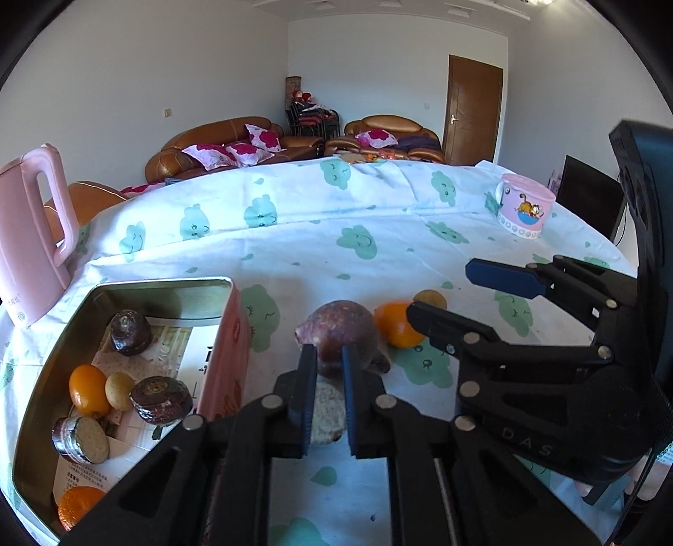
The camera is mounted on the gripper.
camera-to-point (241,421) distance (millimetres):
65
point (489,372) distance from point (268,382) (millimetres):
128
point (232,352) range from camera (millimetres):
138
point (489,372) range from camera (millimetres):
81
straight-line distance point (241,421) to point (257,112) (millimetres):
3928
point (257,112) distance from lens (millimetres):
2922
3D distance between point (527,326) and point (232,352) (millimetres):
244
